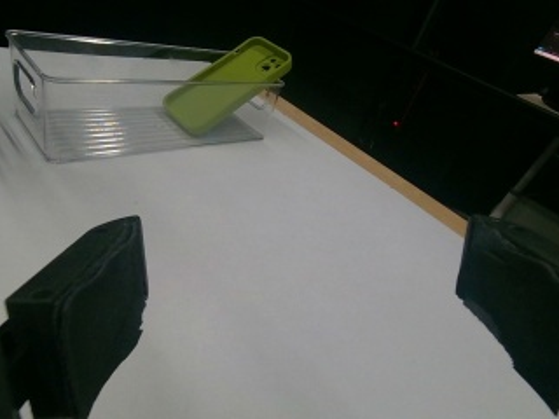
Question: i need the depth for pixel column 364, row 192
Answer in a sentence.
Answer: Pixel column 364, row 192 lies at roughly 17.5 inches from the camera.

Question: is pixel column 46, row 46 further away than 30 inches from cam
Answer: no

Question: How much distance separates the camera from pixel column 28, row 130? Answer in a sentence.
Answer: In camera coordinates, pixel column 28, row 130 has a depth of 12.8 inches.

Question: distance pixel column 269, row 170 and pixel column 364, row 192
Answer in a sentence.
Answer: Pixel column 364, row 192 lies at a distance from pixel column 269, row 170 of about 4.5 inches.

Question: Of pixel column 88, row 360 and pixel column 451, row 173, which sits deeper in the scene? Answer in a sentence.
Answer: Of pixel column 88, row 360 and pixel column 451, row 173, the one sitting further away is pixel column 451, row 173.

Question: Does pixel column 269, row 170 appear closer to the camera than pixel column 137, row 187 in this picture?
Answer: no

